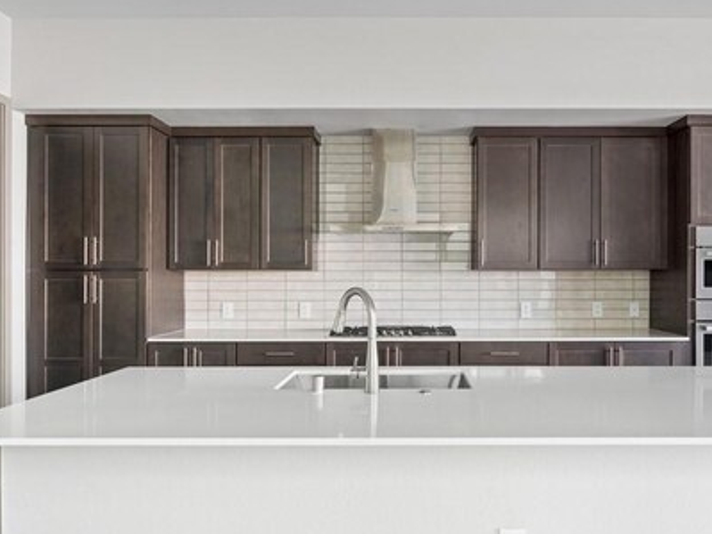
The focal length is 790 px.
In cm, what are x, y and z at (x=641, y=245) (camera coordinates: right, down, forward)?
(175, -13, 472)

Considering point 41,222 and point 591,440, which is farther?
point 41,222

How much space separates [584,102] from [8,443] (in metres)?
3.42

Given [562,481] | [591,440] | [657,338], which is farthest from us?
[657,338]

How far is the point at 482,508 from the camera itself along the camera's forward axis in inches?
88.9

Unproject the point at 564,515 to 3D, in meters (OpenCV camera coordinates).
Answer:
(0.60, 0.72, 2.23)

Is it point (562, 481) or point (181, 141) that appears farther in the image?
point (181, 141)

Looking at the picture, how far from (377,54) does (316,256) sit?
146 cm

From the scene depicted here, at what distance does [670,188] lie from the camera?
184 inches

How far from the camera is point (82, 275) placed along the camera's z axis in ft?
15.4

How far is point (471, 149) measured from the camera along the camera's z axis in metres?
5.10

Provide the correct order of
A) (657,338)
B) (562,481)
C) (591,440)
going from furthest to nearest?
(657,338), (562,481), (591,440)

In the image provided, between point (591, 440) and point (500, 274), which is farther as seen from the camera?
point (500, 274)

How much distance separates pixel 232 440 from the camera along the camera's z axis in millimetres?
1959

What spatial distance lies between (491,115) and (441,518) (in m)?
2.80

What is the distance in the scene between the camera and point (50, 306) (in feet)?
15.5

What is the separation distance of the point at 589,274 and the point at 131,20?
10.4ft

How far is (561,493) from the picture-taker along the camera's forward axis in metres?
2.24

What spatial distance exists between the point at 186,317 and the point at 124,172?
44.6 inches

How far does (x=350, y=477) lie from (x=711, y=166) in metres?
3.15

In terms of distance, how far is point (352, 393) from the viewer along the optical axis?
2.58m

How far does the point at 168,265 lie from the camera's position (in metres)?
4.95

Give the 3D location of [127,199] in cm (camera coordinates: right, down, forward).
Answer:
(-131, -39, 468)
